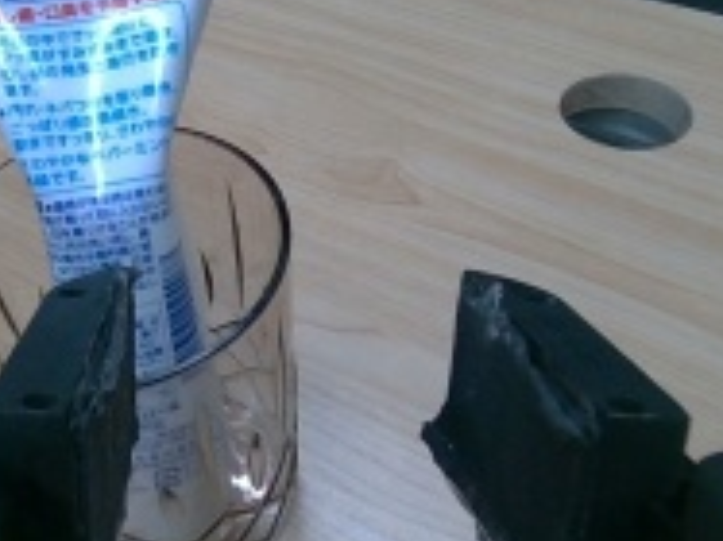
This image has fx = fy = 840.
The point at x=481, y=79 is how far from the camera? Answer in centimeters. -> 37.7
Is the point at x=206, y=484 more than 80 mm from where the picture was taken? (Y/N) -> Y
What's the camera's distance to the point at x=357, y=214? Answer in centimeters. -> 31.9
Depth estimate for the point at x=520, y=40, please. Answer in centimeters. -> 39.6
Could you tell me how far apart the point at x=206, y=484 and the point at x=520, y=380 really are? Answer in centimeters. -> 11.9
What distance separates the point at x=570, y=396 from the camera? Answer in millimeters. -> 83
